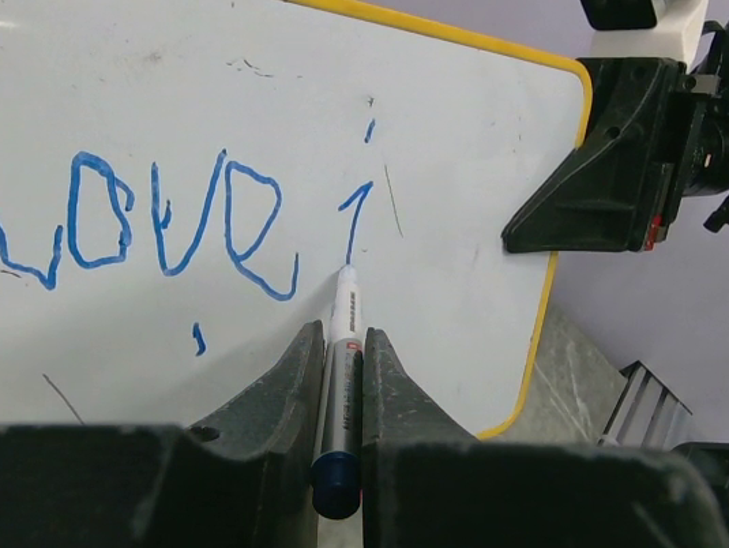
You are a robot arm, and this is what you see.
Measured in 3D, the distance from the blue marker @ (342, 382) to the spot at (207, 186) is 9.3 cm.
The segment joining the spot at (393, 473) and the spot at (428, 368) has a length of 23.2 cm.
For the spot at (207, 186) versus the blue marker @ (342, 382), closer to the camera is the blue marker @ (342, 382).
Between the spot at (428, 368) and the spot at (200, 85), the greater distance from the camera belongs to the spot at (428, 368).
Comparing how far the spot at (510, 436) and the spot at (519, 27) are from the camera, the farther is the spot at (519, 27).
